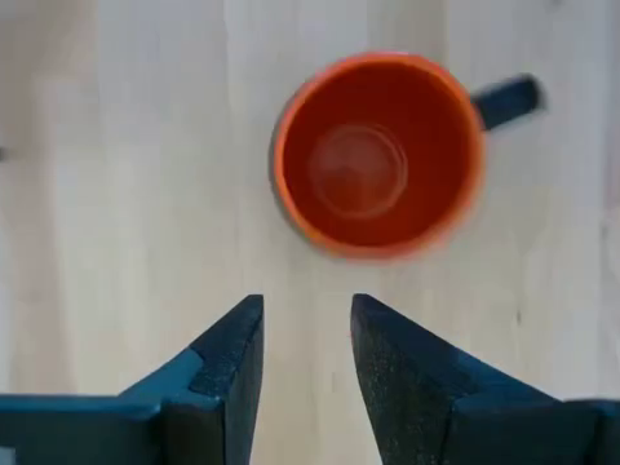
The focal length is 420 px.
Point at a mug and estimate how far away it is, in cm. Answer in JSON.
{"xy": [380, 140], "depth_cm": 27.0}
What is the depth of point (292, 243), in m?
0.290
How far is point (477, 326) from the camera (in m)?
0.281
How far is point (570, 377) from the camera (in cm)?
27.8
